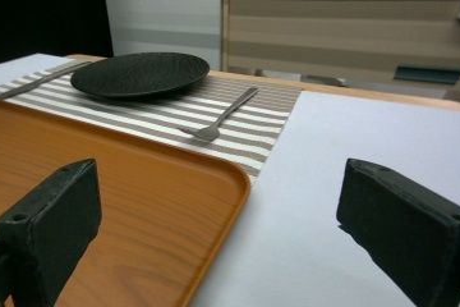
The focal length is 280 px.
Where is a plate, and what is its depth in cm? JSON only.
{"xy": [138, 74], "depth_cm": 44.9}
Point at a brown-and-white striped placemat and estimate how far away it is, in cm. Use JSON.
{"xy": [150, 118], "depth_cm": 33.3}
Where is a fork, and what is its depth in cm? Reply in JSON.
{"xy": [208, 133], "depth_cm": 29.6}
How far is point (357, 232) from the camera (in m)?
0.088
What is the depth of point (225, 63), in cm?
151.0
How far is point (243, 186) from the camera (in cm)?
21.3
